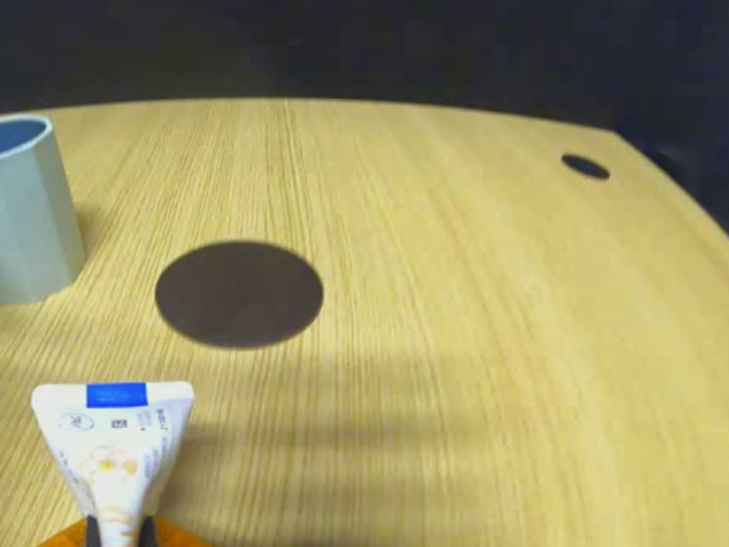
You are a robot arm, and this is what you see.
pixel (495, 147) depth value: 509 millimeters
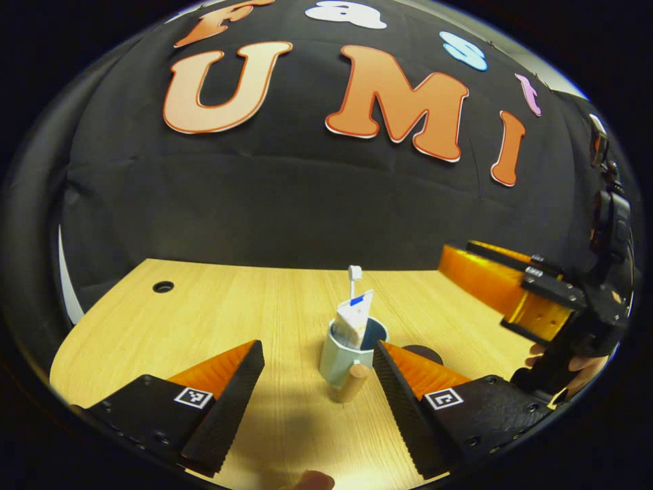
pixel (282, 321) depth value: 402 millimeters
